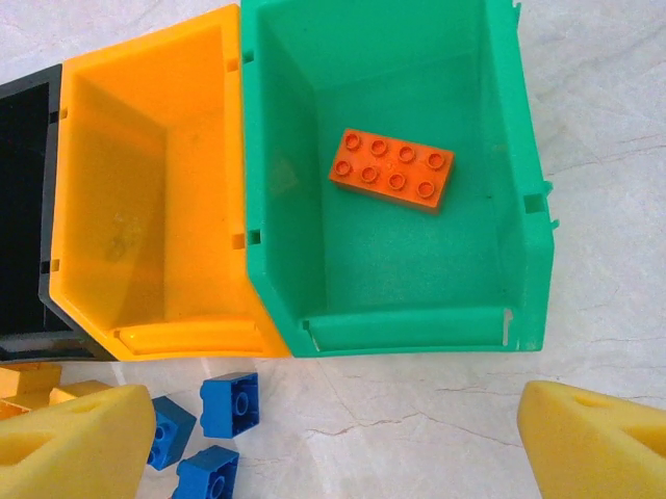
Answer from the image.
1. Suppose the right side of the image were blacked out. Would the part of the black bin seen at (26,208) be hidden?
No
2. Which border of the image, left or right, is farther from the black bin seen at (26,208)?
Right
